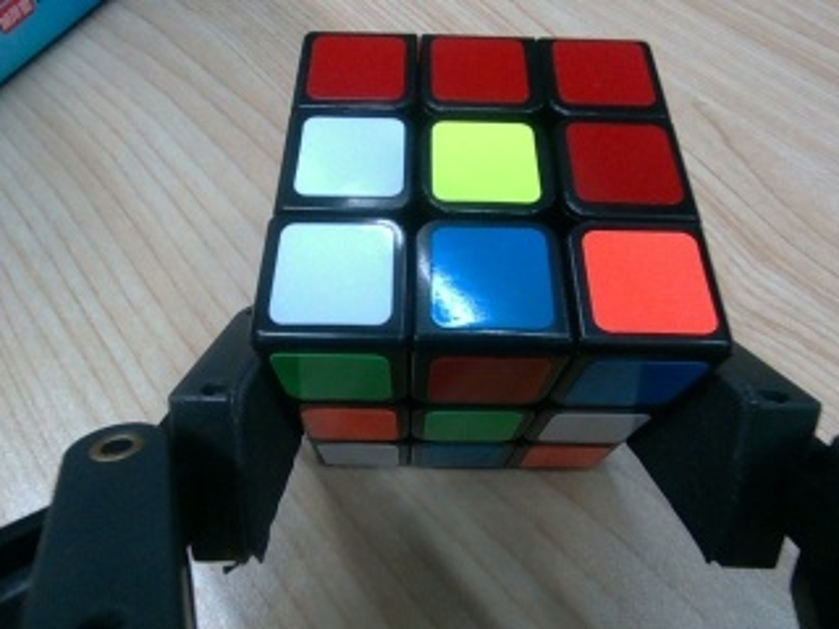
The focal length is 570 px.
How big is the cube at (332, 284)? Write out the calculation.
Actual size ≈ 2.1 cm
Edge pixels: (330, 398), (334, 220)
Size in the image = √((334 − 330)² + (398 − 220)²) = 178 px
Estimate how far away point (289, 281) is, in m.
0.061
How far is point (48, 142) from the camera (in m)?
0.157
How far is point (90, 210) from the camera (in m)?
0.145
